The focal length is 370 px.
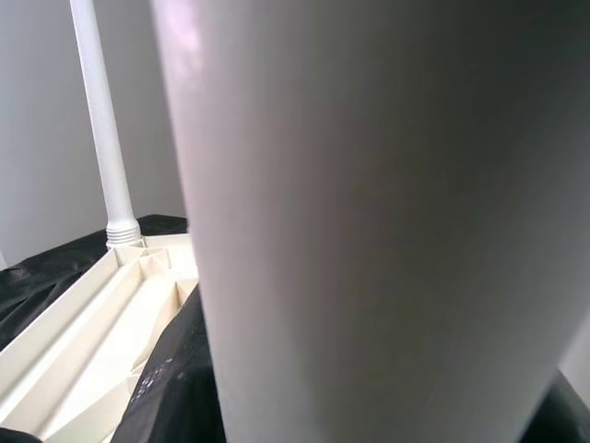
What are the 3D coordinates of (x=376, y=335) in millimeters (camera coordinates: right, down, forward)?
(11, 16, 50)

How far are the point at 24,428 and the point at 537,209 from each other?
13.97 inches

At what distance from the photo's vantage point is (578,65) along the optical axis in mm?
40

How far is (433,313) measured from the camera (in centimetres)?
4.9

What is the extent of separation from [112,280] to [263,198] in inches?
20.50

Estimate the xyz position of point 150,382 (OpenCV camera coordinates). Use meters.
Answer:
(-0.023, 0.026, 0.058)

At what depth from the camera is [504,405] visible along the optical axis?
58 mm

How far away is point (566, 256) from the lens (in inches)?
1.95

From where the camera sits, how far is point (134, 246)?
58.1 cm

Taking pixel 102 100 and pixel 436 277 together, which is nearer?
pixel 436 277

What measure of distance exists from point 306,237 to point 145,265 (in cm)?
55.3

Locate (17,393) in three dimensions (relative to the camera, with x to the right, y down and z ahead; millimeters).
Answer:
(-222, 141, 298)

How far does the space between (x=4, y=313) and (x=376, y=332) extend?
1.776ft

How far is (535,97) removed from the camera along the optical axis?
4.1 centimetres

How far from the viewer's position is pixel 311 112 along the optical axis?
0.04 metres

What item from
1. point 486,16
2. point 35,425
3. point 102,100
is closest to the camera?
point 486,16

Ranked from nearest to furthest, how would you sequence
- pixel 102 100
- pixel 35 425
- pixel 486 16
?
1. pixel 486 16
2. pixel 35 425
3. pixel 102 100

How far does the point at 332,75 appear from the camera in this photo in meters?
0.04

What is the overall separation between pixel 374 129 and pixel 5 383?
38.9 cm

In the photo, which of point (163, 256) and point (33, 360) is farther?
point (163, 256)

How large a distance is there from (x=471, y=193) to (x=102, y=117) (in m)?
0.61

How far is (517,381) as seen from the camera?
57 millimetres

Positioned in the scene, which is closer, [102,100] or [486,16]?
[486,16]
